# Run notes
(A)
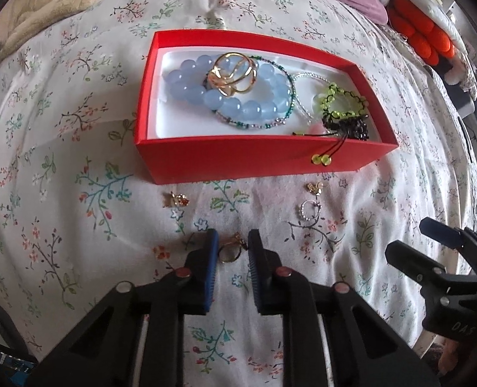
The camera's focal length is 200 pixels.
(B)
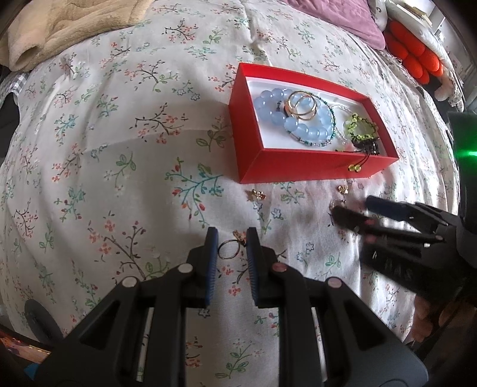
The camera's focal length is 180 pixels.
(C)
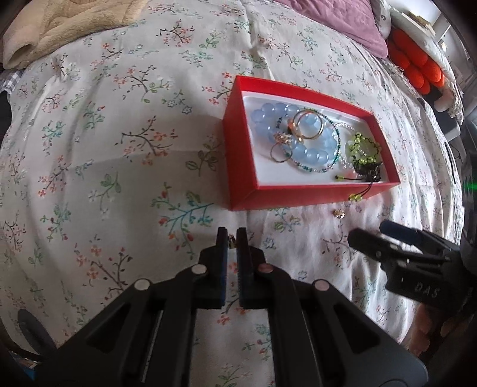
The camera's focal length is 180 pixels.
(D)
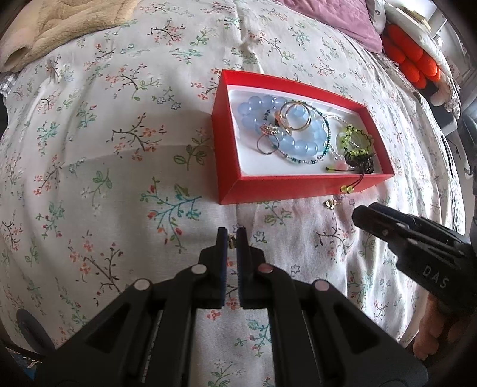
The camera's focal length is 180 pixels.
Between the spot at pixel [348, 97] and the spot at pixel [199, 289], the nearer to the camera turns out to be the spot at pixel [199, 289].
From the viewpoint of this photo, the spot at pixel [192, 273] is 7.5 cm away.
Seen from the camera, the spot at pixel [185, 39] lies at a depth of 19.8 cm.
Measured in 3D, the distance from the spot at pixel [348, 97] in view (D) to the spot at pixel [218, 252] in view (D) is 30.7 cm.
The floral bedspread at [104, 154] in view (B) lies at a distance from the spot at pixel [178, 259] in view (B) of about 12.0 cm.
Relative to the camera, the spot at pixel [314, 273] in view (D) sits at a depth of 14.6 cm.
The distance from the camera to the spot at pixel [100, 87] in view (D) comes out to 15.6 cm.
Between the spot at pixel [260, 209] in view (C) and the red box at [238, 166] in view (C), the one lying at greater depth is the spot at pixel [260, 209] in view (C).
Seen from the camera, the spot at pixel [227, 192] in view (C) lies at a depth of 14.6 cm.
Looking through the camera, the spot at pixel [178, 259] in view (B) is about 12.7 cm away.
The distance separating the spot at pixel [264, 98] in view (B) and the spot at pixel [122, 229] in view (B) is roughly 16.1 cm.
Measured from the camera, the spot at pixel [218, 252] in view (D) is 9.2 cm away.
